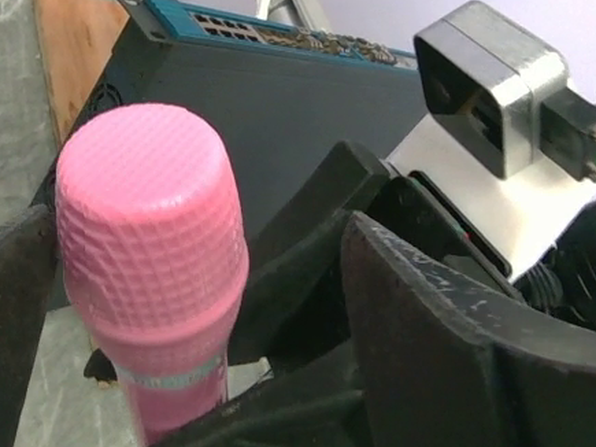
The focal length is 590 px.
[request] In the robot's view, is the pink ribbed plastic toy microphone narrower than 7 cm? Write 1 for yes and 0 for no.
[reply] 1
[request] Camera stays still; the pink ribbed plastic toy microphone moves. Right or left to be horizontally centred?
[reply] right
